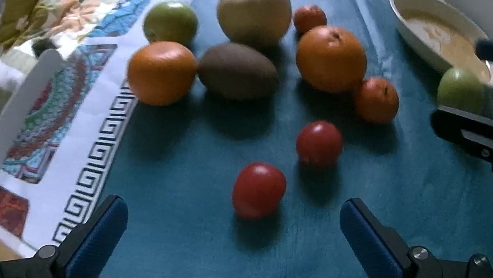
If the photo were read like a map with north at the top, which of the orange at <162, 69> or the red tomato at <260, 185> would be further north? Answer in JSON. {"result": "the orange"}
Which way would a fan aimed from the red tomato at <260, 185> at the orange at <162, 69> push the air, left or right as seen by the camera? Answer in JSON. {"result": "left"}
Using only one horizontal arrow key, which one, left or right, walks a crosshair from the orange at <162, 69> onto the red tomato at <260, 185>? Answer in JSON. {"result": "right"}
Scanning the photo from top to bottom, do you reach the red tomato at <260, 185> before the orange at <162, 69>? Answer in JSON. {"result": "no"}
